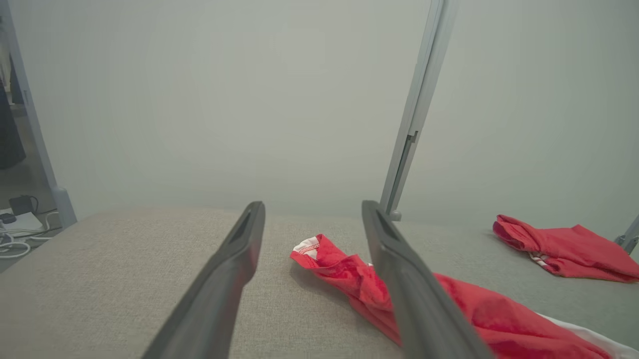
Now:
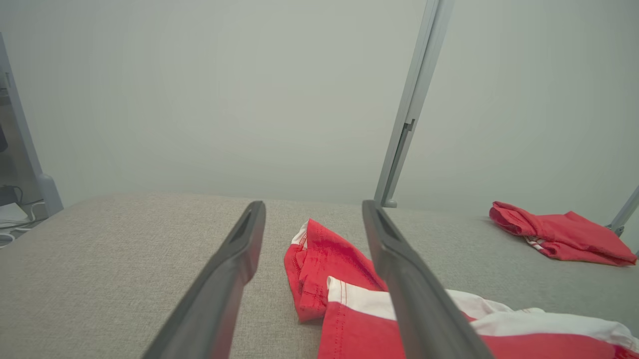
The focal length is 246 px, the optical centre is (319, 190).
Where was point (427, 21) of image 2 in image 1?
[428, 35]
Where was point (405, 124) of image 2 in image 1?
[408, 136]
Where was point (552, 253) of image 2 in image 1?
[556, 269]
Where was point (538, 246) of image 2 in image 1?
[542, 262]
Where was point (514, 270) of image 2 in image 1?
[515, 289]
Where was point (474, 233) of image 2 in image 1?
[476, 248]
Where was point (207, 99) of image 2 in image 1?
[214, 114]
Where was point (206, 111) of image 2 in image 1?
[213, 126]
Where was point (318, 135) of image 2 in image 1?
[321, 147]
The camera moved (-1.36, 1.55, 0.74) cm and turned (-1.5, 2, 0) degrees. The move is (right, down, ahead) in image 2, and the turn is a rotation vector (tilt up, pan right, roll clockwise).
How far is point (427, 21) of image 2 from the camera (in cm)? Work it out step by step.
Same point in image 1: (428, 35)
Lens distortion: small
With the camera's turn undone = (428, 35) rotated by (1.5, -2, 0) degrees = (420, 28)
Disparity in x = 420 - 427 = -7 px, too small to triangulate
Estimated depth ~ 58.4 cm
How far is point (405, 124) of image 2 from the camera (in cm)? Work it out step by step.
Same point in image 1: (408, 136)
Lens distortion: small
With the camera's turn undone = (408, 136) rotated by (1.5, -2, 0) degrees = (399, 130)
Disparity in x = 399 - 405 = -6 px, too small to triangulate
Estimated depth ~ 70.3 cm
